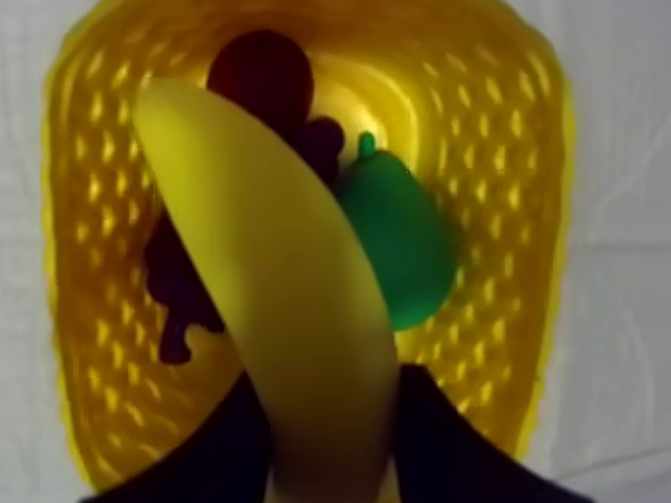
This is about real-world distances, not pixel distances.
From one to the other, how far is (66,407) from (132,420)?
0.132 feet

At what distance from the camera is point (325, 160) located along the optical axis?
25.0 cm

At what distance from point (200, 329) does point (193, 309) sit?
0.055 feet

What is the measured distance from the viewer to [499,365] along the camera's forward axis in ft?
0.754

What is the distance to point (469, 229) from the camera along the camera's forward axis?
0.251m

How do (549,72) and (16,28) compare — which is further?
(16,28)

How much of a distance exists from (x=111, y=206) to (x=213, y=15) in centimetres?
8.1

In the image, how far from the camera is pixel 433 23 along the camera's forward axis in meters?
0.200

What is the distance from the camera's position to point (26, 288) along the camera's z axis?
0.876 feet

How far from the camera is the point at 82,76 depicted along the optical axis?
0.530 feet

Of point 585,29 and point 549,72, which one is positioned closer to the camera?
point 549,72

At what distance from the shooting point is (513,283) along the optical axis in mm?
223

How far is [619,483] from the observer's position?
34.8 cm

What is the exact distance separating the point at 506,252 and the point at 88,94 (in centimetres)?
17.3

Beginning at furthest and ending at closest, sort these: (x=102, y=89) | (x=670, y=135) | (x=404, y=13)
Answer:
1. (x=670, y=135)
2. (x=404, y=13)
3. (x=102, y=89)

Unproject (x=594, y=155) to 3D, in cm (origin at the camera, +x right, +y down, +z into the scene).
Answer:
(14.7, -5.5, 29.2)

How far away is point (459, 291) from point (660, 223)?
0.158 m

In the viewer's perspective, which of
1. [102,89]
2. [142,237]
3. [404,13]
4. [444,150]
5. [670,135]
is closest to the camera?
[102,89]

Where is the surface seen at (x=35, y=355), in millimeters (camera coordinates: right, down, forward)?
(-168, 57, 275)

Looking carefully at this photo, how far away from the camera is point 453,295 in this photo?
260mm

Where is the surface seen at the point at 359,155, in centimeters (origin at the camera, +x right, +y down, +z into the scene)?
(1.2, -4.7, 26.9)

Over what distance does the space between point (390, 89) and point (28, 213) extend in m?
0.197

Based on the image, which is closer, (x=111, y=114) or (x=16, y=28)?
(x=111, y=114)
